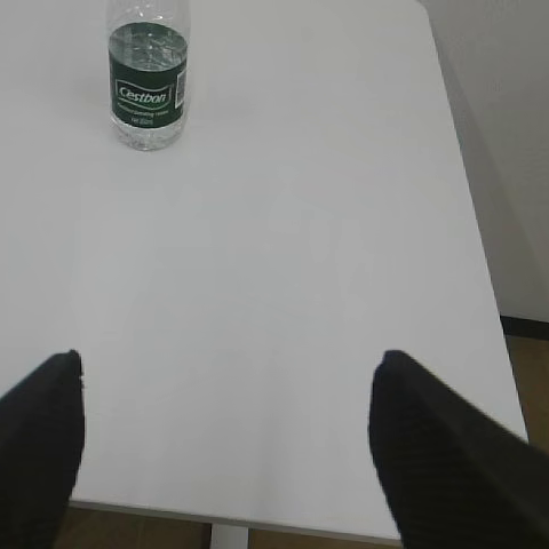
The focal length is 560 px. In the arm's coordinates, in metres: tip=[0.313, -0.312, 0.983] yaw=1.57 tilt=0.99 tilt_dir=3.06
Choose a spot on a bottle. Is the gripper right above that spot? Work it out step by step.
Bottle: at (148, 29)
Where the gripper would land: (166, 516)
Error right in the image ≈ -0.029 m
Error up in the image ≈ 0.298 m
Image right, in the arm's axes = (cos(yaw), sin(yaw)) = (cos(1.57), sin(1.57)) = (0.001, 1.000)
Image up, in the arm's axes = (-sin(yaw), cos(yaw)) = (-1.000, 0.001)
Move = error right * image right + error up * image up = -0.029 * (0.001, 1.000) + 0.298 * (-1.000, 0.001) = (-0.298, -0.029) m
Goal = tip + move = (0.313, -0.312) + (-0.298, -0.029) = (0.015, -0.341) m
Length of the move = sqrt((-0.298)^2 + (-0.029)^2) = 0.299 m
Lined up (within 0.02 m)? 0.299 >= 0.02, so no
